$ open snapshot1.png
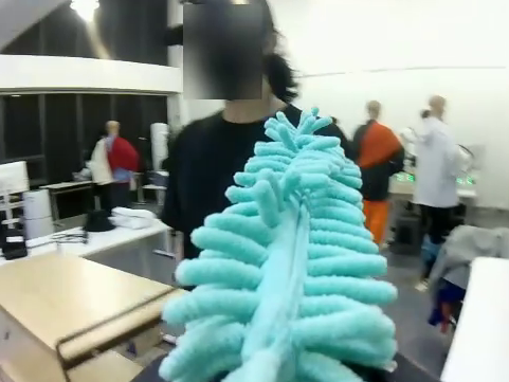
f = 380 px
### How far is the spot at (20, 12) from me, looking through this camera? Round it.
213 centimeters

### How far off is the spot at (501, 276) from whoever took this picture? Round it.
116 centimeters

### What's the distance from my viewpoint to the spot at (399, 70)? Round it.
509 centimeters

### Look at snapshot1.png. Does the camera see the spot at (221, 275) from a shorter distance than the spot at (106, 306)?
Yes

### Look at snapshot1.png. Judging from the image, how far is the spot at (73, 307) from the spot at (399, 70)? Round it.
555 centimeters

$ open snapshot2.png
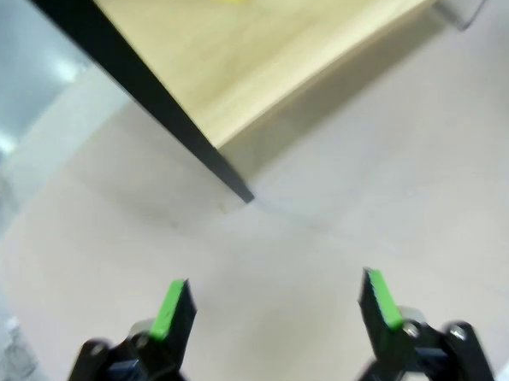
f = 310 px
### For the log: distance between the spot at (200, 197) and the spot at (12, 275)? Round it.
33 centimeters

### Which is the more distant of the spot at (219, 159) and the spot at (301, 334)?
The spot at (301, 334)

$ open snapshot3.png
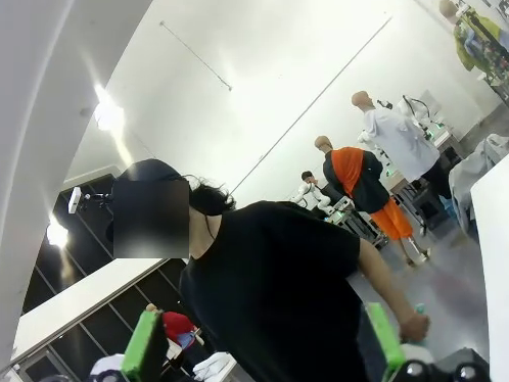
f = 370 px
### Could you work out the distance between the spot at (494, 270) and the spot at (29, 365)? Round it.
660 centimeters

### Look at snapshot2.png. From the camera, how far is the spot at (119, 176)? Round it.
35 centimeters

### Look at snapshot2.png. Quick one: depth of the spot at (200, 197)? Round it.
34 centimeters

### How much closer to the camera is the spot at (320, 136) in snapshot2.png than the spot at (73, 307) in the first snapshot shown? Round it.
10 centimeters

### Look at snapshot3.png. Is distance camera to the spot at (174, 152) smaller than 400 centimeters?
No

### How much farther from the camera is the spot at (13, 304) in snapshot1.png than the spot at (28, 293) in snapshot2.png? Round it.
8 centimeters

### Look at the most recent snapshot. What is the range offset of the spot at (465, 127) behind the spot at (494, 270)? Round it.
420 centimeters

